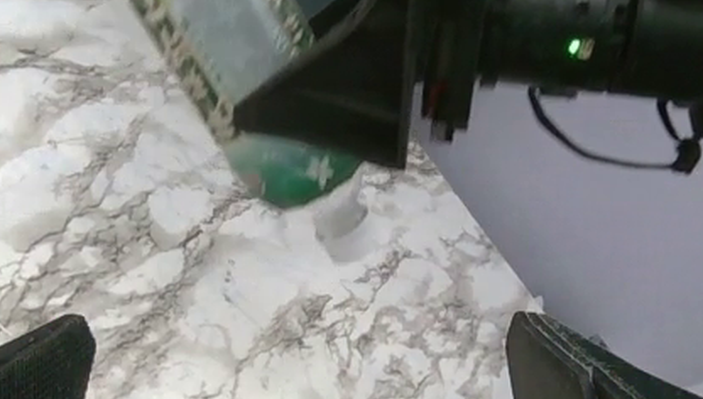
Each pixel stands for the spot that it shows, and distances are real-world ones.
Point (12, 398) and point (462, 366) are 638 millimetres apart.
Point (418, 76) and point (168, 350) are 313 millimetres apart.
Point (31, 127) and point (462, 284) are 458 millimetres apart.
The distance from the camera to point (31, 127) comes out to 553 millimetres.
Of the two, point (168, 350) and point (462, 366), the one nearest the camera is point (168, 350).
